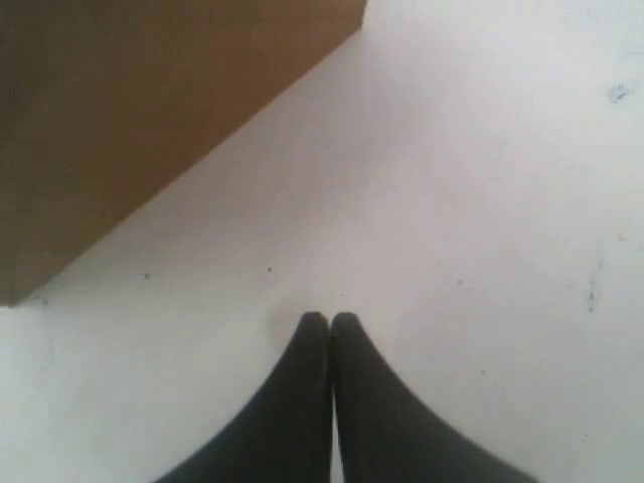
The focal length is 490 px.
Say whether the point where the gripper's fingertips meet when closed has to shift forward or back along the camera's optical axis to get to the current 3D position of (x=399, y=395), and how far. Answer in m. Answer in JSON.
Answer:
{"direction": "back", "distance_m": 0.040}

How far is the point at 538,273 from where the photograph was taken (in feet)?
0.527

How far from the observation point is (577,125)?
16.8 centimetres

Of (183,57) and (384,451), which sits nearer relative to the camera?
(384,451)

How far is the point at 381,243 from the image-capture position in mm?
159

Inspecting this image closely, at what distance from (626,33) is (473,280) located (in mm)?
102

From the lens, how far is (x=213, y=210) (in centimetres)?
15.7

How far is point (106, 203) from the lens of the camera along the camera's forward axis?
13.7 centimetres

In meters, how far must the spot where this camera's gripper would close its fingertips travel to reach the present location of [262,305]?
0.040

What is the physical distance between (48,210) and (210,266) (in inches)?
1.96

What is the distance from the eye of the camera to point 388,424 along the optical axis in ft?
0.233

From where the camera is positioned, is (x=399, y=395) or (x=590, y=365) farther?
(x=590, y=365)

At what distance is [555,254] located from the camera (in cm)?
16.2

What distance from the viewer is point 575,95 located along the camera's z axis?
16.9 centimetres

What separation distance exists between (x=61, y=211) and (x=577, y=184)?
0.508ft

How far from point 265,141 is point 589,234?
0.110 m

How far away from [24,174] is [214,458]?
2.85 inches

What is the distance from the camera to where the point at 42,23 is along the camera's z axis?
7.8 cm

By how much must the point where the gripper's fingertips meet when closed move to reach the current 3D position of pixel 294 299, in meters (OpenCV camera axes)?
(-0.010, -0.009, 0.035)

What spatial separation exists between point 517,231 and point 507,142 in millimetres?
30

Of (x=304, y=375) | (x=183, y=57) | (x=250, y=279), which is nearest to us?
(x=304, y=375)

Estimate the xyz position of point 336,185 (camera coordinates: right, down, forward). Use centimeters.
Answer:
(0.5, -1.1, 16.1)

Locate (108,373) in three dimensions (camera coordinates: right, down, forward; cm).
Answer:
(-6.4, 4.6, 14.9)

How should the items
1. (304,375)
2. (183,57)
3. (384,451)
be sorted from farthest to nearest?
(183,57), (304,375), (384,451)

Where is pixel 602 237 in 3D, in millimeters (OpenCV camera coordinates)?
(92, 6, 163)

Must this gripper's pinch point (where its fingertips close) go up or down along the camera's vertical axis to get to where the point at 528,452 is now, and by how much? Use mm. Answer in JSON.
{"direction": "down", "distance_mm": 37}
